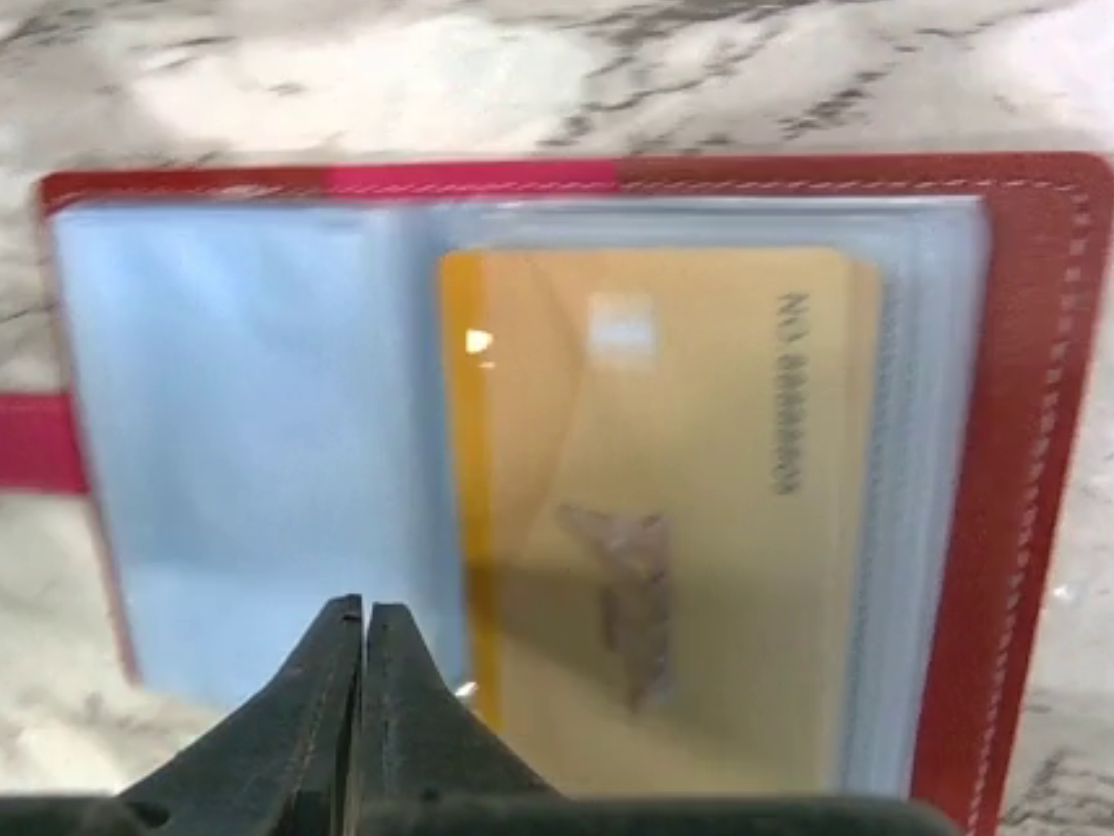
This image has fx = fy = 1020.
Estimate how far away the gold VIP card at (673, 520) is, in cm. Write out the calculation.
True size ≈ 5.4 cm
Edge pixels: (464, 523), (857, 519)
Size in pixels = √((857 − 464)² + (523 − 519)²) = 393 px
Depth = focal length × true size / size in pixels = 1020 × 5.4 / 393 = 14.0 cm
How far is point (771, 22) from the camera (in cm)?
12.5
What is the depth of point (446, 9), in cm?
14.1
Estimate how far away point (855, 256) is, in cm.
11.5
